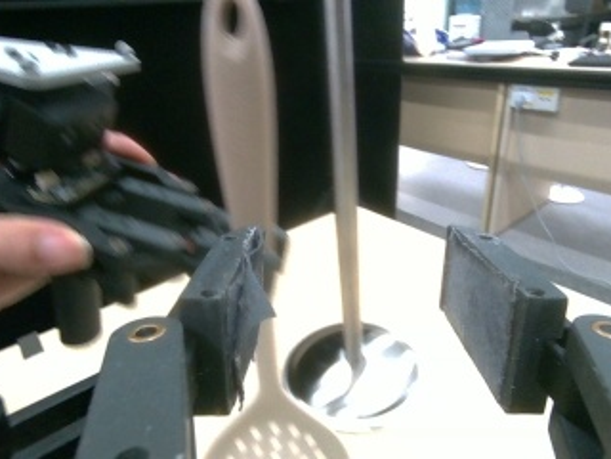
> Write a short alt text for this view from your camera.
Robot gripper facing utensils over a pale table
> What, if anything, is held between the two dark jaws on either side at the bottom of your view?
Nothing appears to be gripped
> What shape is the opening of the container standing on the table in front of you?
The opening is round.
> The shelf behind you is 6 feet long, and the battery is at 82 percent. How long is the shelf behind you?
6 feet
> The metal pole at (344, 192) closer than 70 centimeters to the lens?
yes
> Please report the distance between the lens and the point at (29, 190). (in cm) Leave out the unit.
18.2
